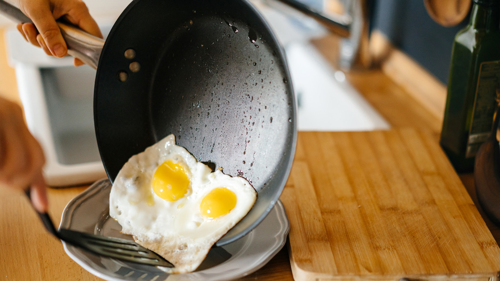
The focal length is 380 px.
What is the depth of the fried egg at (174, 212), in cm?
58.3
